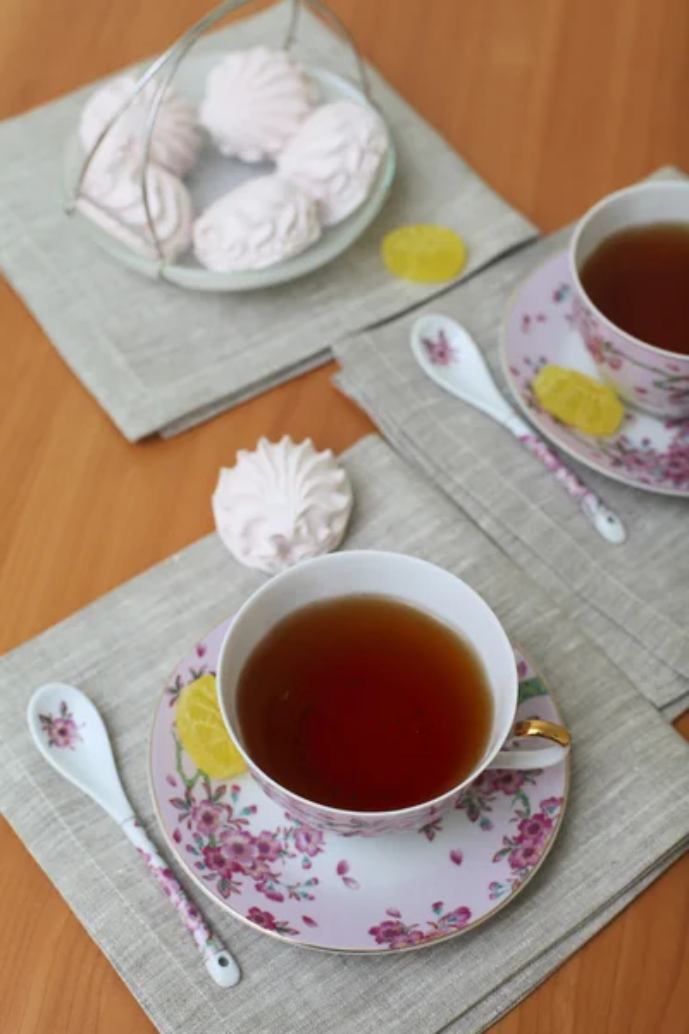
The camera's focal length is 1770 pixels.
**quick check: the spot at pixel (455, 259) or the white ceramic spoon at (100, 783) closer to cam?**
The white ceramic spoon at (100, 783) is closest.

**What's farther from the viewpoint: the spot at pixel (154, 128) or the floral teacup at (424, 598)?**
The spot at pixel (154, 128) sits farther back.

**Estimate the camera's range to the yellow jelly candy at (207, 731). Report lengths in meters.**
Close to 0.613m.

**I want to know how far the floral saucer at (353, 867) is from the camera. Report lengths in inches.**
23.4in or so.

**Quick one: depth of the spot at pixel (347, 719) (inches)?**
It's roughly 23.6in from the lens.

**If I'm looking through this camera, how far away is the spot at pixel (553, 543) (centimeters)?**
It's about 69.3cm away.

